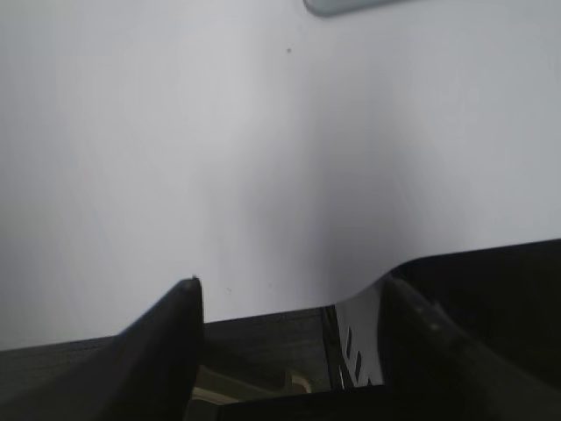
The spot at (x=195, y=47) or the spot at (x=35, y=311): which one is nearer the camera? The spot at (x=195, y=47)
How far is the spot at (x=412, y=153) from me, looking through this camera? ~24.1 centimetres
Find the depth of the spot at (x=26, y=151). ~24.2 centimetres
Next: depth of the spot at (x=62, y=31) minus depth of the spot at (x=449, y=354). ~14.5 centimetres
Find the depth of the spot at (x=465, y=74). ~23.0 centimetres
Please give distance of the spot at (x=412, y=153) from the spot at (x=449, y=354). ~17.4 centimetres
